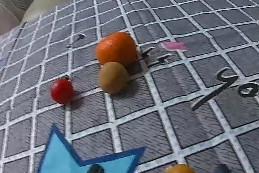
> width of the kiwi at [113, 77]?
About 2.6 cm
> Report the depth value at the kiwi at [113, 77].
About 16.3 cm
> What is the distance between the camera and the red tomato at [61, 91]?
About 16.6 cm
